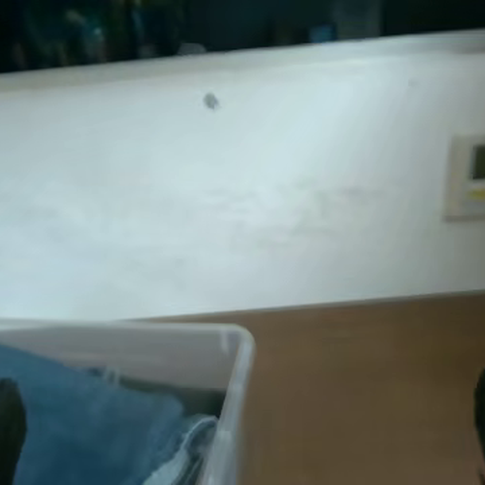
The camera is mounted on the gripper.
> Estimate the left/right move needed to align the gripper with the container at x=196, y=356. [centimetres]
It comes to 4 centimetres to the left.
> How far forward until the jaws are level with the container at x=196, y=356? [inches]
About 11 inches.
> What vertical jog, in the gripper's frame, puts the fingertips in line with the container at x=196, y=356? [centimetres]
Go 22 centimetres down.
